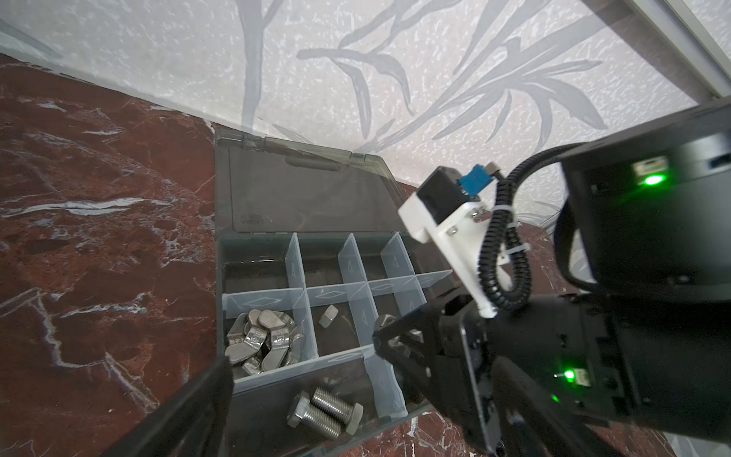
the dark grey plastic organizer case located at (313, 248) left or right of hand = left
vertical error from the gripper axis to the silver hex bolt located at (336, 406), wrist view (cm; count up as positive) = -16.6
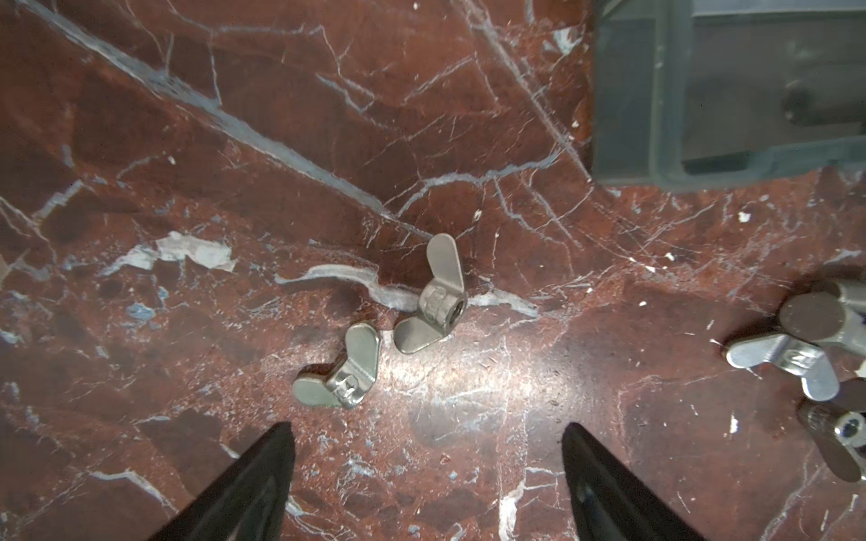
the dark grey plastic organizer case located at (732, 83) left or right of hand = right
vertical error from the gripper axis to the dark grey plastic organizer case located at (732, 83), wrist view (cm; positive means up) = 9.7
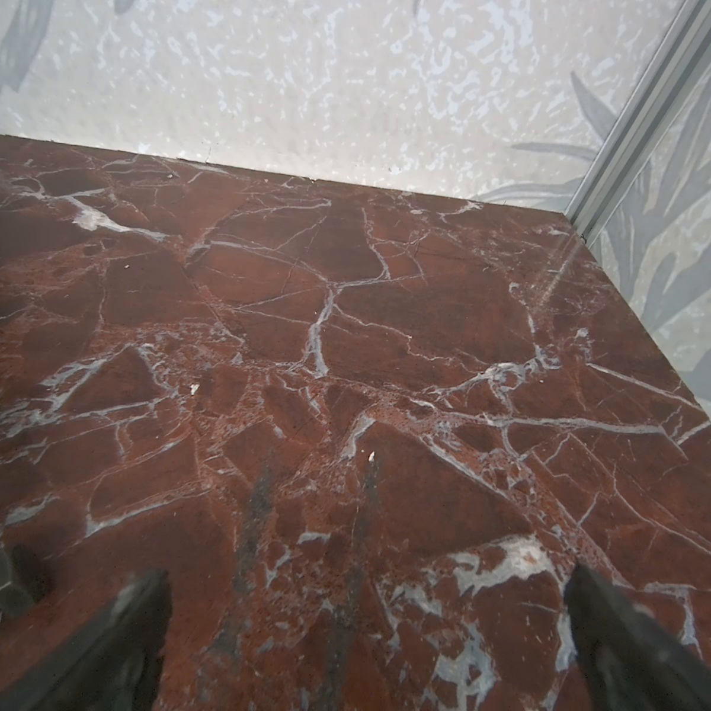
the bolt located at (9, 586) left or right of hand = left
